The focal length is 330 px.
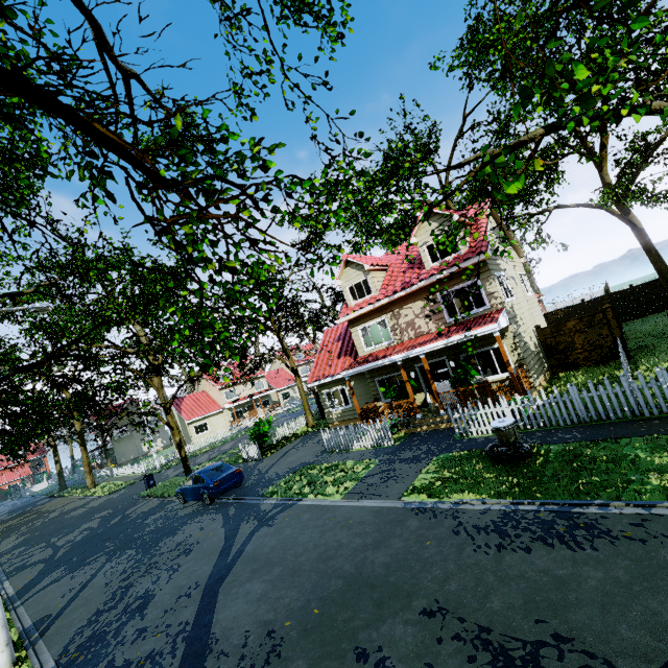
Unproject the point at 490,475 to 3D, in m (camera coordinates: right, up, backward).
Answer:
(4.13, -3.74, -8.84)

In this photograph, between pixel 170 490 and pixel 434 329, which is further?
pixel 170 490

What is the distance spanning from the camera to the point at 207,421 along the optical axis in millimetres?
44656

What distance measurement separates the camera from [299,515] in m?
10.7

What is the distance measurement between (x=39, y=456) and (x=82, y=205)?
90874 mm

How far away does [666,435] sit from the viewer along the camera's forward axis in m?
7.73

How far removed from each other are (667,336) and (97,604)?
2494 centimetres

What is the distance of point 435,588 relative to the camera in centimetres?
567

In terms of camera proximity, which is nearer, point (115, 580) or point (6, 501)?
point (115, 580)

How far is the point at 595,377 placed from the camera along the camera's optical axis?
1345 centimetres

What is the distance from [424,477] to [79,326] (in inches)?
1438

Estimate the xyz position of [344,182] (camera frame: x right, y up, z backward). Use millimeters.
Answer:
(288, 3996, -8789)

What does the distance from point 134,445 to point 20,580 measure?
4436 centimetres

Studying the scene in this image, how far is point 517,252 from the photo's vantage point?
2008 centimetres

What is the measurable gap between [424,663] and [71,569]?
48.8 ft

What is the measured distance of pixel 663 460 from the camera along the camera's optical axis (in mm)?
6879

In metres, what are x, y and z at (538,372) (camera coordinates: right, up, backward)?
(9.01, -1.68, -14.74)

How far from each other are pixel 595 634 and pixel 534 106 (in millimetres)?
6592

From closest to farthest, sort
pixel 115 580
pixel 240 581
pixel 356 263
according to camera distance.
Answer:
pixel 240 581 < pixel 115 580 < pixel 356 263

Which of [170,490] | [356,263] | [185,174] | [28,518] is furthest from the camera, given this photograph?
[28,518]

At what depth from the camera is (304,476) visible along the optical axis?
46.3 ft

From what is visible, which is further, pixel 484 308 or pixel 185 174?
pixel 484 308

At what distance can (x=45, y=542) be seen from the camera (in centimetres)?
1883
